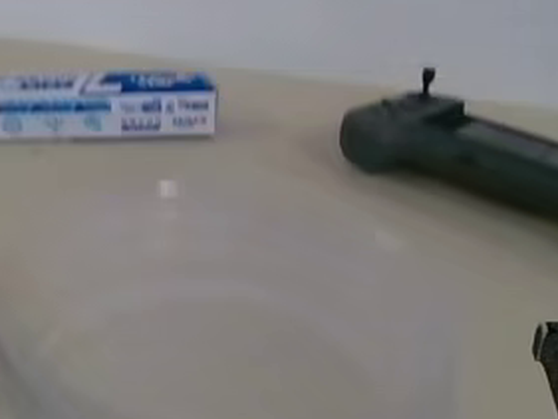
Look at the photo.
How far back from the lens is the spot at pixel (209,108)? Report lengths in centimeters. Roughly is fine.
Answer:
~54 cm.
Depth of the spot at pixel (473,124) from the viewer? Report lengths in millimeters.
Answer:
~545 mm.
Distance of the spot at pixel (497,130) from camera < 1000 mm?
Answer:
Yes.
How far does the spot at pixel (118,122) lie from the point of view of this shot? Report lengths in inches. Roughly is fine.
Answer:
~21 in.
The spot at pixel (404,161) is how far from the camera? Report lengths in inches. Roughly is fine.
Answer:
~20 in.
